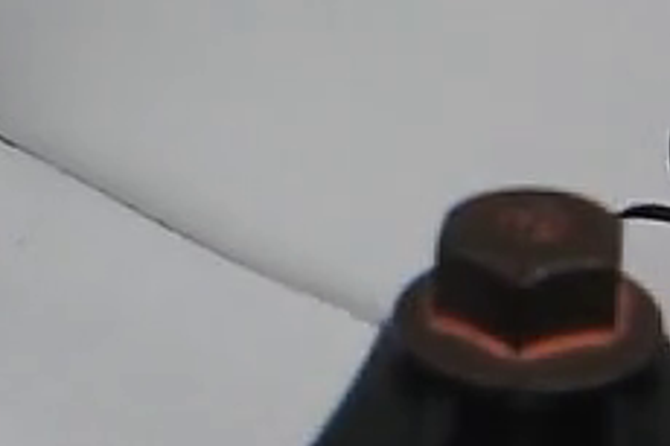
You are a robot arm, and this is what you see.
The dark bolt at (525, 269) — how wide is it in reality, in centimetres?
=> It measures about 1.3 cm.
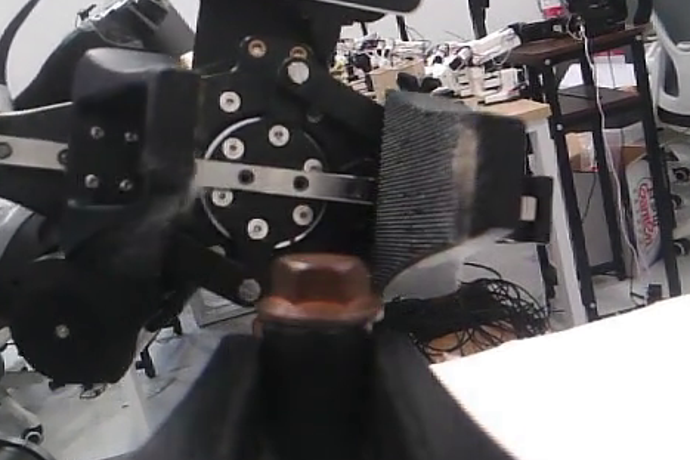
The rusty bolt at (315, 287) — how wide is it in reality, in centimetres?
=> It measures about 1.6 cm.
